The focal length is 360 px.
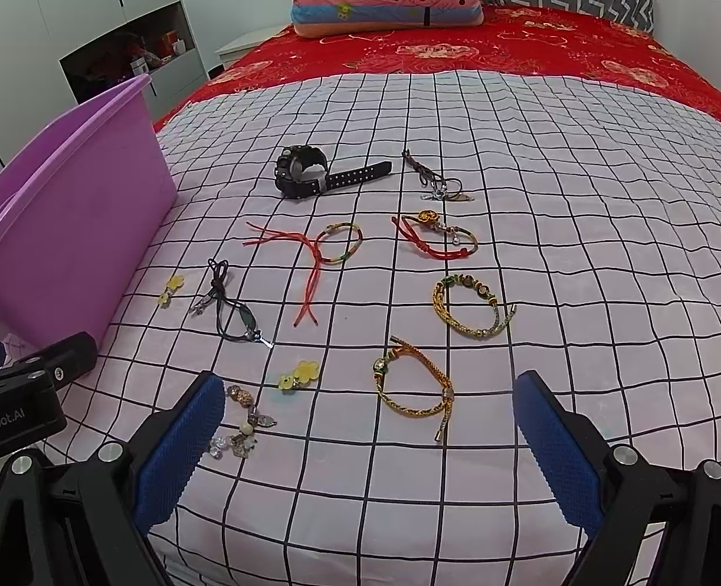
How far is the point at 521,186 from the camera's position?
0.37 metres

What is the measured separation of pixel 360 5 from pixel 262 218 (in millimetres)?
952

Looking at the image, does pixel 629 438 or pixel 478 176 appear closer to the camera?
pixel 629 438

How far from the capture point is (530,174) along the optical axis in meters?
0.38

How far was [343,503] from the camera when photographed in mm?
205

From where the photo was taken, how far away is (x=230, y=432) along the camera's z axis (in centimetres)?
24.8

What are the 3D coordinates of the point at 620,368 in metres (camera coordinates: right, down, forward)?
(0.201, 0.060, 0.224)

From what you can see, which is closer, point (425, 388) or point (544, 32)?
point (425, 388)

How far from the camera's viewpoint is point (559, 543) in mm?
159

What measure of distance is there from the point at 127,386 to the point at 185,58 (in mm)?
2397

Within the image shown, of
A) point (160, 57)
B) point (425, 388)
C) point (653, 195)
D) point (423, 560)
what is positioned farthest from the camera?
point (160, 57)

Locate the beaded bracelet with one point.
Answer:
(243,421)

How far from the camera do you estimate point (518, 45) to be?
782 mm

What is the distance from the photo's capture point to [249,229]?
0.38 m

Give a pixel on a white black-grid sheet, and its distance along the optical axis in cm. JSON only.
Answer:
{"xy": [574, 247], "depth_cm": 30.5}

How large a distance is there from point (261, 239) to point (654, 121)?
71.6 centimetres

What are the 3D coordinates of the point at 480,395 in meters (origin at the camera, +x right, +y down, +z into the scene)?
(0.083, 0.072, 0.237)

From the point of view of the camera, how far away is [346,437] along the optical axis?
0.23 metres

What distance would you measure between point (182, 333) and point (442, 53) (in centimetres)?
85.7
